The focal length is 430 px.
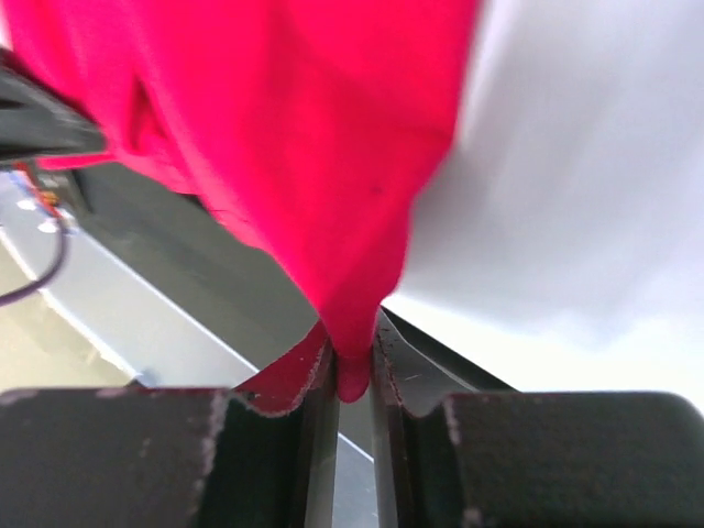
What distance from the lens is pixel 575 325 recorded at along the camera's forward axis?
0.120 m

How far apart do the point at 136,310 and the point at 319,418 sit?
0.372m

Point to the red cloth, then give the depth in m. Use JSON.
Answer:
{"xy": [297, 132], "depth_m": 0.118}

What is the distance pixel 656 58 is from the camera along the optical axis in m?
0.076

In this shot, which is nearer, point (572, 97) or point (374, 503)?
point (572, 97)

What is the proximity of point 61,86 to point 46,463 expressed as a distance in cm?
21.0

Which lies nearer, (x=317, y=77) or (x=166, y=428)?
(x=166, y=428)

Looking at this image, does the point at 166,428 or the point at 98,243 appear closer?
the point at 166,428

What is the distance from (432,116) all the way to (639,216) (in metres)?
0.052

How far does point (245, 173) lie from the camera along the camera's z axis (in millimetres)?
131

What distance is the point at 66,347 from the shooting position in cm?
138.0

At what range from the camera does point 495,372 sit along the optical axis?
5.97 inches

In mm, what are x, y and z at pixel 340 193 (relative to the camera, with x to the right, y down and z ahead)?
(-5, -20, 118)

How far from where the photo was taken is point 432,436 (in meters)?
0.042

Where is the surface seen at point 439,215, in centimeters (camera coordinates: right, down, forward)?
(2.4, -1.5, 12.7)

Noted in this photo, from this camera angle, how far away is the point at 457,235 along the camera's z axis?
127mm

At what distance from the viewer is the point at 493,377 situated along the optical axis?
15.4cm

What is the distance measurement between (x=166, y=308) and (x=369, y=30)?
29.2 cm
